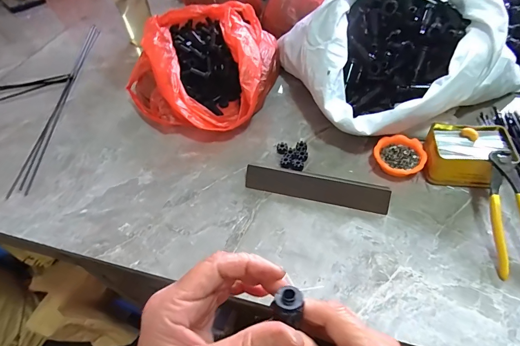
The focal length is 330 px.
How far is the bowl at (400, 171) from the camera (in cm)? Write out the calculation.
Edges: (372, 155), (427, 155)
True size ≈ 8.5 cm
Size in pixels = 427 - 372 = 55 px
Depth = focal length · true size / size in pixels = 330 · 8.5 / 55 = 51.0 cm
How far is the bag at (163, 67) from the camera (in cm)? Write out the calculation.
Edges: (131, 73), (278, 73)
True size ≈ 28.8 cm
Size in pixels = 278 - 131 = 147 px
Depth = focal length · true size / size in pixels = 330 · 28.8 / 147 = 64.7 cm
